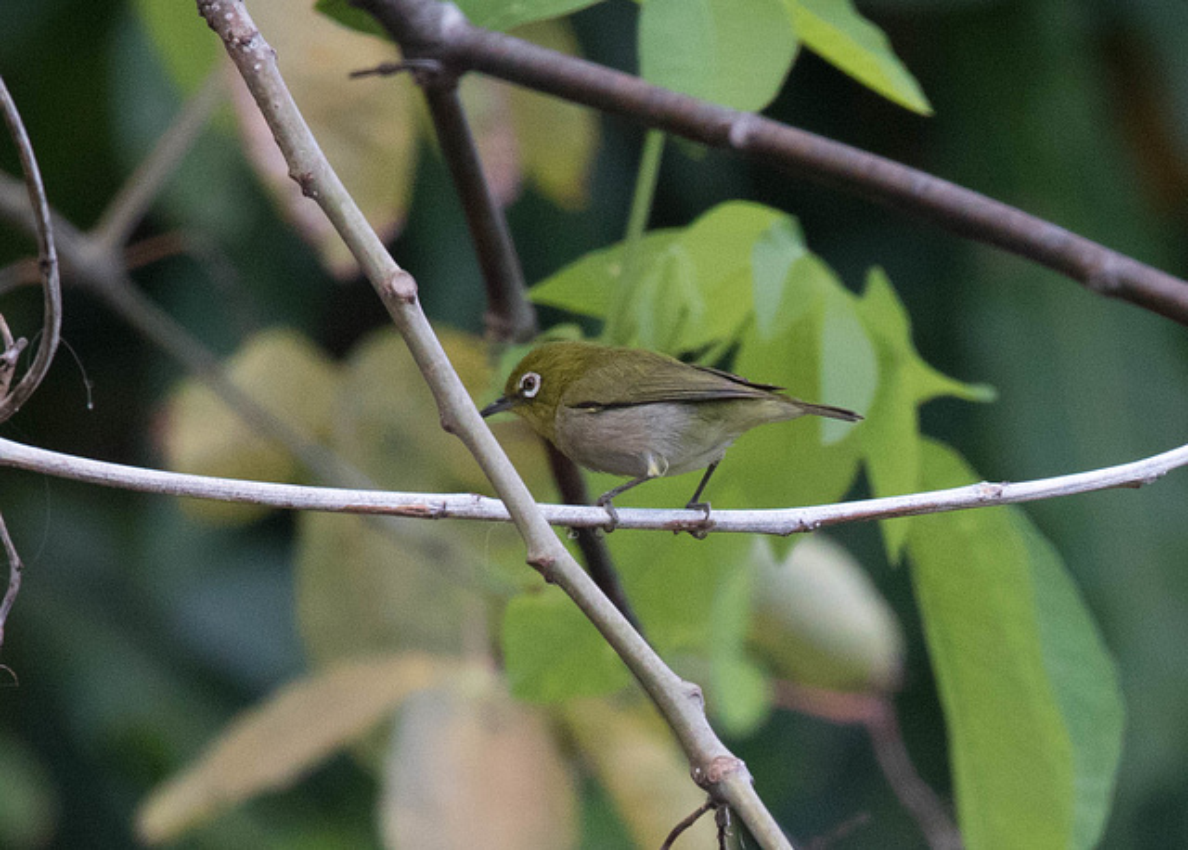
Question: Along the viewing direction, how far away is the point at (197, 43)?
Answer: I'd estimate 655 millimeters.

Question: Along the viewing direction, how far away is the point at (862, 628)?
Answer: I'd estimate 657 millimeters.

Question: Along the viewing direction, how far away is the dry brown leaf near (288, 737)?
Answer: I'd estimate 604 millimeters.

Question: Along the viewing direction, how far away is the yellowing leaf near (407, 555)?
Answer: I'd estimate 671 millimeters.

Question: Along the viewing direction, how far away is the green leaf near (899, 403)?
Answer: I'd estimate 505 millimeters.

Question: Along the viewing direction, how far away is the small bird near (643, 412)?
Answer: I'd estimate 507 millimeters.

